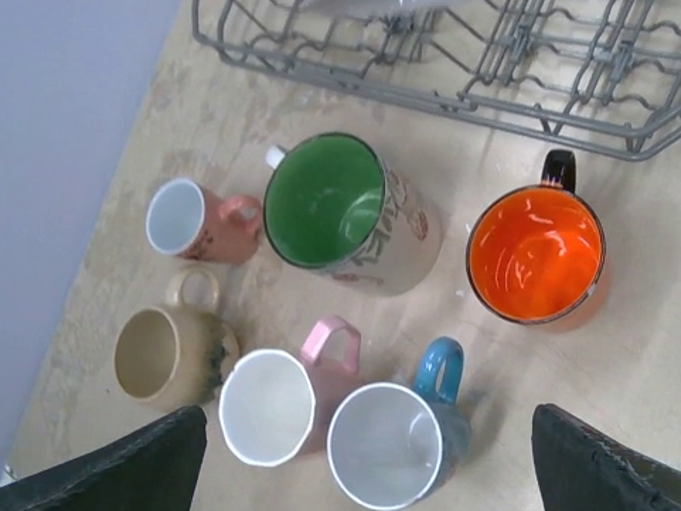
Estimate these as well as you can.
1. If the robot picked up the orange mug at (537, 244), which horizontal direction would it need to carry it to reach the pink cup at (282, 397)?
left
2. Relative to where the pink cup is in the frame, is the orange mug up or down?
up
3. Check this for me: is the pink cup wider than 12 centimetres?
no
